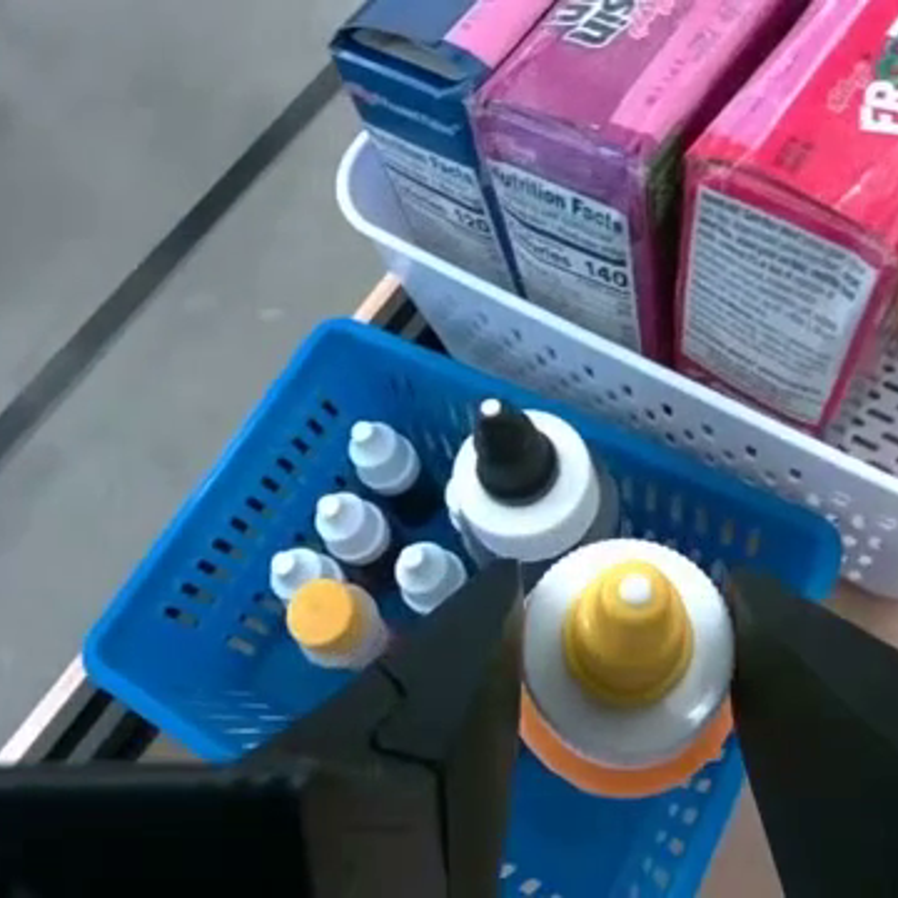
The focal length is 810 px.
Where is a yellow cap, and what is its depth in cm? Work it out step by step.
Pixel: (627, 624)
Endpoints: (584, 590), (676, 682)
Apparent span = √((676 - 584)² + (682 - 590)²) = 130 px
Actual span ≈ 1.5 cm
Depth = focal length · actual span / apparent span = 810 · 1.5 / 130 = 9.3 cm
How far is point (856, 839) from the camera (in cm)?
6.8
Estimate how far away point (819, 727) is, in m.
0.074
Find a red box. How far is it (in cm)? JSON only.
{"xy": [831, 158], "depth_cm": 13.8}
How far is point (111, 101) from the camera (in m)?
1.716
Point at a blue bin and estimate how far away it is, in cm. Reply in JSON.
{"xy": [195, 657], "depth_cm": 21.6}
